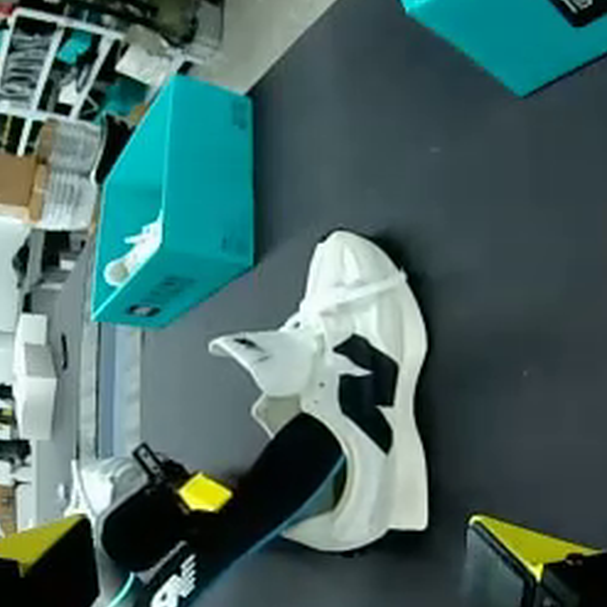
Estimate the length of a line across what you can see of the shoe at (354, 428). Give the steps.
True size ≈ 21.1 cm
Edges: (302, 299), (395, 529)
Size in the image = √((395 − 302)² + (529 − 299)²) = 248 px
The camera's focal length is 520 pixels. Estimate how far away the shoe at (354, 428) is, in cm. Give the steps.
Depth = focal length × true size ÷ size in the image = 520 × 21.1 ÷ 248 = 44.2 cm
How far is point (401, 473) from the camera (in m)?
0.406
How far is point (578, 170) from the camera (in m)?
0.322
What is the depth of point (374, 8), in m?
0.536
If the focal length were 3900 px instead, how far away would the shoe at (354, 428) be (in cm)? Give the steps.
Depth = focal length × true size ÷ size in the image = 3900 × 21.1 ÷ 248 = 331.8 cm
